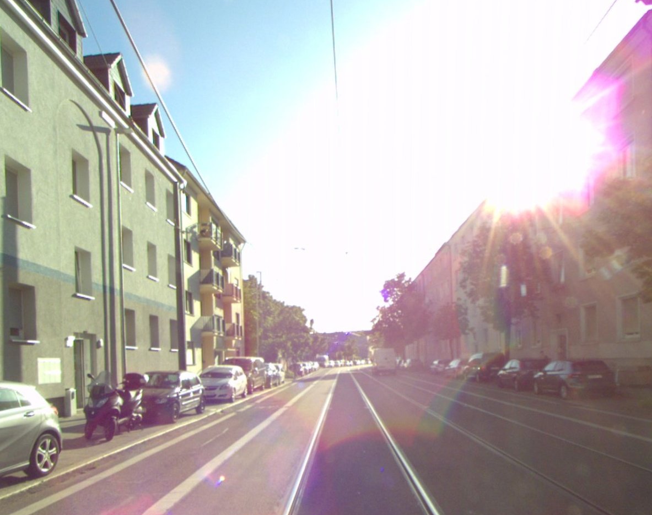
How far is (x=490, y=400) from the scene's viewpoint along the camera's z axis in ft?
59.0

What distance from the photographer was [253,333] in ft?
157

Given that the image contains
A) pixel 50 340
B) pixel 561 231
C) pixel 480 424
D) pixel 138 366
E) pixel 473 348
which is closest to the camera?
pixel 480 424

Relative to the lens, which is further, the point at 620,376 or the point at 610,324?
the point at 610,324

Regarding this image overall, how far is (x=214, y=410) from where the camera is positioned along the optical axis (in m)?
16.9

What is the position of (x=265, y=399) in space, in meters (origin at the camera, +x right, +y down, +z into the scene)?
(-2.80, 6.50, 22.14)

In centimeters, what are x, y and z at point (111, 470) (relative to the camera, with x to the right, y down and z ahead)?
(-372, 365, 806)

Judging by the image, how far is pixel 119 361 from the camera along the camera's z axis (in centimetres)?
1763

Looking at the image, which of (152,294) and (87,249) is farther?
(152,294)

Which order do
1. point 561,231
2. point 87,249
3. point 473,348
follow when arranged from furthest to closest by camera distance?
point 473,348
point 561,231
point 87,249

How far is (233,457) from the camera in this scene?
8559mm

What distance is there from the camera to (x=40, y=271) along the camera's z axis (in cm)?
1369

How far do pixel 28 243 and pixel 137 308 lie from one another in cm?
687

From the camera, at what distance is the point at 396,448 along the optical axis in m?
8.78

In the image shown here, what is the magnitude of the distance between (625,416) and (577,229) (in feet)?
47.0

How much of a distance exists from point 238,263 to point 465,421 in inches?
1064

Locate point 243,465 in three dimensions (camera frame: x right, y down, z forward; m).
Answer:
(-1.35, 3.40, 7.73)

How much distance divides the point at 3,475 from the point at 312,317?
53762 mm

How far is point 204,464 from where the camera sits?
8.15 meters

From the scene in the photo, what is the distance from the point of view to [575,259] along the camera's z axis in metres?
25.9

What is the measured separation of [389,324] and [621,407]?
5758 cm

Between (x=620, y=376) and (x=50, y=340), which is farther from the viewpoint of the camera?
(x=620, y=376)

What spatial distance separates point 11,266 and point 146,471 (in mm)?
7482
